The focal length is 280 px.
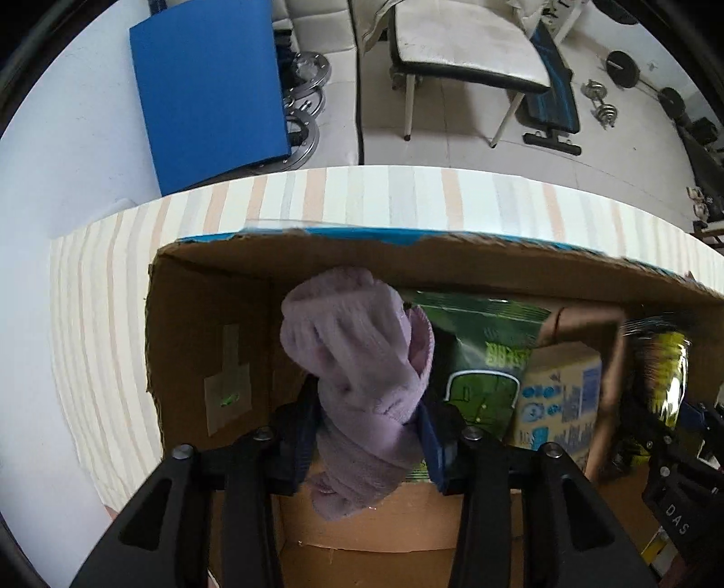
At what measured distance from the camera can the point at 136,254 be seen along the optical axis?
196 mm

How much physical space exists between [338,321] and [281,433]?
0.139 feet

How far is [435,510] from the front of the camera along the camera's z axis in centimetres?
16.0

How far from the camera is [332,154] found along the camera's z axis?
44.0 centimetres

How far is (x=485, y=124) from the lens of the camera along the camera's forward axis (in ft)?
2.578

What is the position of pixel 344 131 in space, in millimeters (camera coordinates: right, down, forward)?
(-26, -326, 447)

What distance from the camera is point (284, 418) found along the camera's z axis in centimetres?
8.5

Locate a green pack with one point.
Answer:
(480, 358)

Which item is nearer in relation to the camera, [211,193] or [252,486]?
[252,486]

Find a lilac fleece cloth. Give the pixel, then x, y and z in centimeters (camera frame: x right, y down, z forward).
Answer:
(358,362), at (0.0, 2.0, 9.2)

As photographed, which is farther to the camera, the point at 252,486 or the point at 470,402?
the point at 470,402

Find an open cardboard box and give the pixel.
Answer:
(217, 290)

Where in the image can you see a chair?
(466, 50)

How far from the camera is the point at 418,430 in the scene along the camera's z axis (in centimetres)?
9.3

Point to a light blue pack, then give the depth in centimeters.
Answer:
[559,398], 11.5 centimeters

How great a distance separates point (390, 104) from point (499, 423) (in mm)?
1045

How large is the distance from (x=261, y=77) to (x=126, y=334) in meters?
0.523

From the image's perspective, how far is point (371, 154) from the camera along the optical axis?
820mm

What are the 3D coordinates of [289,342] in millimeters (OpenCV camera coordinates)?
(-26, 14, 102)

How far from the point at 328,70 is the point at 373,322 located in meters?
0.703

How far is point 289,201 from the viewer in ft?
0.562

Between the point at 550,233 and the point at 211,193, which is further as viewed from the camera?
the point at 211,193

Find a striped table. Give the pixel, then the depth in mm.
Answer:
(362,199), 165 mm
